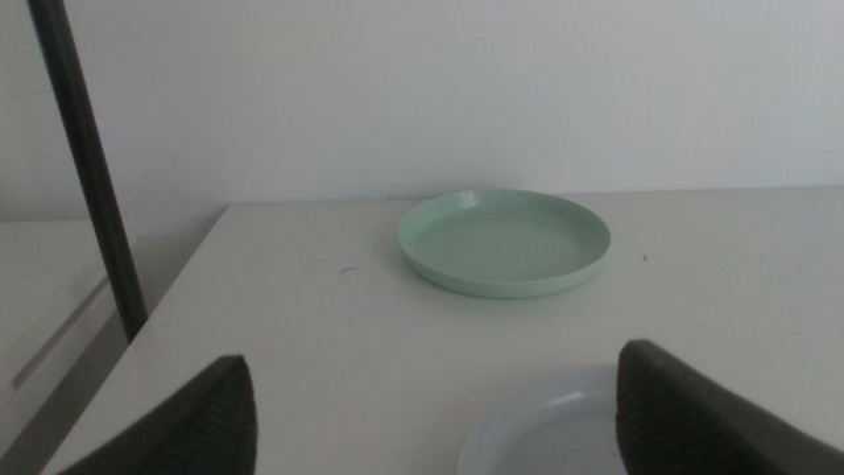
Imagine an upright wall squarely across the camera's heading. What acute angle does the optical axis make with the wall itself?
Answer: ~64°
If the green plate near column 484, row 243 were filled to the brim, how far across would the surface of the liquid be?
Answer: ~17.8 centimetres
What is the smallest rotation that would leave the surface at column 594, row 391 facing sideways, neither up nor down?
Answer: ~52°
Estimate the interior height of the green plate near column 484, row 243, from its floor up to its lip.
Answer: ~1.6 centimetres
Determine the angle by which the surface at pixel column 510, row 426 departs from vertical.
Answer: ~62°
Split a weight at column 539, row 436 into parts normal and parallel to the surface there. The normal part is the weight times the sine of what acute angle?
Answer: ~89°
